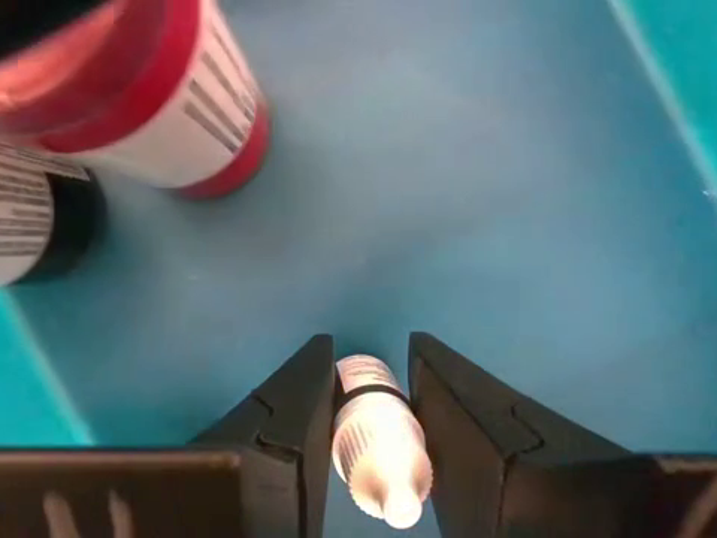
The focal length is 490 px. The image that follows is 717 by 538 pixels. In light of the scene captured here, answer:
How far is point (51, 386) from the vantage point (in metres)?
0.12

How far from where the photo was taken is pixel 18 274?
3.62 inches

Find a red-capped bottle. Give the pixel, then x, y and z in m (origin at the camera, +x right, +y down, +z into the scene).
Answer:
[187,103], at (-0.023, -0.022, 0.063)

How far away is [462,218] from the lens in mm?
118

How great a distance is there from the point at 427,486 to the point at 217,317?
65 mm

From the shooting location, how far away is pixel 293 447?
0.06 metres

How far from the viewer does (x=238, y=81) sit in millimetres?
78

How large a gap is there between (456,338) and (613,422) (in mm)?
44

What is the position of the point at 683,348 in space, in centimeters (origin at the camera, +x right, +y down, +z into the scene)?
(7.9, 1.9, 12.1)

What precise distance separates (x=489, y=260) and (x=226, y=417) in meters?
0.08

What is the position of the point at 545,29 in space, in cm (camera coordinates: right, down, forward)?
(4.4, -5.6, 11.6)

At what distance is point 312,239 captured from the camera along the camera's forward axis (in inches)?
4.63

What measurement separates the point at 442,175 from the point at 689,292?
0.07m

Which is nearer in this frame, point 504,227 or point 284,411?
point 284,411

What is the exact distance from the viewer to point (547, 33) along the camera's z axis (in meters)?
0.12

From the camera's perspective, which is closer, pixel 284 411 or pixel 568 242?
pixel 284 411

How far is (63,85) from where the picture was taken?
0.04m
